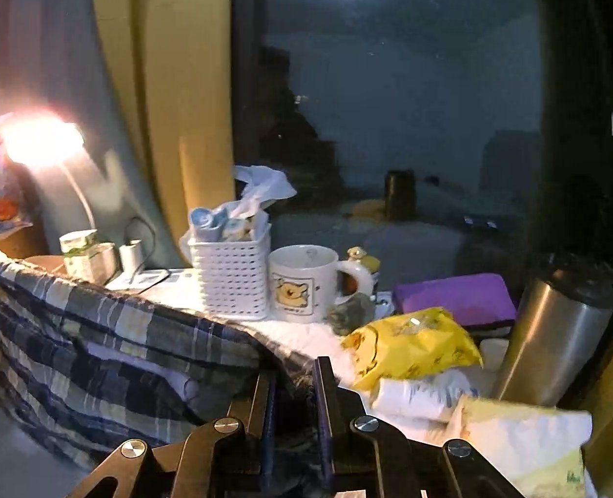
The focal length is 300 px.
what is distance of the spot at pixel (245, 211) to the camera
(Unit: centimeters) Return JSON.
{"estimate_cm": 39.4}
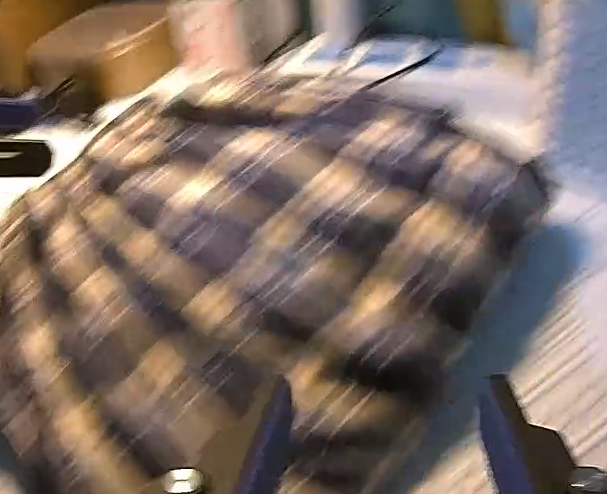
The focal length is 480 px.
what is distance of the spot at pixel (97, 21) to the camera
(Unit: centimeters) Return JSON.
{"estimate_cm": 44.2}
